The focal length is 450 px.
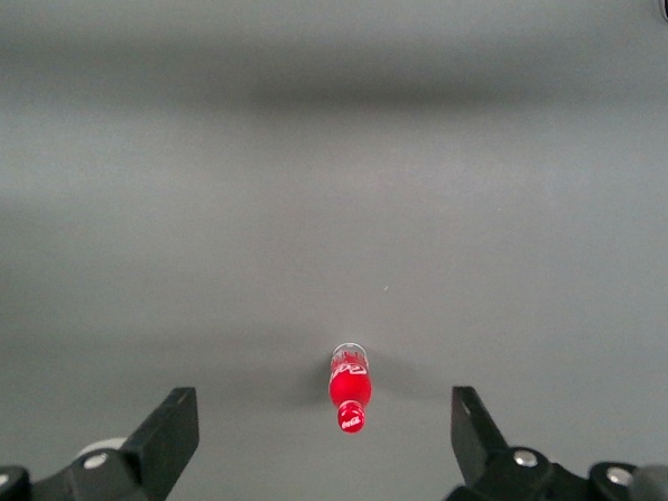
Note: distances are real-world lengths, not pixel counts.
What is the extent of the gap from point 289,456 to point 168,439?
59.1 cm

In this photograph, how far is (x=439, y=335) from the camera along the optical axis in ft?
2.07

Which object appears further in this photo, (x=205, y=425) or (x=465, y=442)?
(x=205, y=425)

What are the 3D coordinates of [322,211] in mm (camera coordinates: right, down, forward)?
(-16, -55, 619)

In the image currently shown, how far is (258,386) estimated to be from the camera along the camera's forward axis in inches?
25.43

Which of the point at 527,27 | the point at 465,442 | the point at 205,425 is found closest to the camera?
the point at 465,442

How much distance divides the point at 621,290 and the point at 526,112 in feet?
0.93

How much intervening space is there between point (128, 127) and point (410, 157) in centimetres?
38.8

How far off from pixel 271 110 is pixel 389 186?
7.57 inches

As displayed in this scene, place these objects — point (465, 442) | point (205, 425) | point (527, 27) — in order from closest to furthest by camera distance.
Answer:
point (465, 442) → point (527, 27) → point (205, 425)

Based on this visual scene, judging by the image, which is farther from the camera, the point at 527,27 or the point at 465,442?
the point at 527,27

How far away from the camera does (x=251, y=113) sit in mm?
609

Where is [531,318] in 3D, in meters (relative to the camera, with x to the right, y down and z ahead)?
(0.280, 0.097, 0.624)

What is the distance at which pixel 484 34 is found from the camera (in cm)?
58.8

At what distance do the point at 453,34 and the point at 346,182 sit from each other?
24.3 cm

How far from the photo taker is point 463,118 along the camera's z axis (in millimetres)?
602

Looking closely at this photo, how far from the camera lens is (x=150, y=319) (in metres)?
0.64

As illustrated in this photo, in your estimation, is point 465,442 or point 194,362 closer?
point 465,442

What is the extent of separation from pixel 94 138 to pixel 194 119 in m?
0.14

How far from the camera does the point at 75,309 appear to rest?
2.113ft

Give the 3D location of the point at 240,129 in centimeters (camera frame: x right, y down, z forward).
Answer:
(-12.8, -16.6, 61.2)

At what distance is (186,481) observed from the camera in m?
0.69

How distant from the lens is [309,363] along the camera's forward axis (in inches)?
25.14
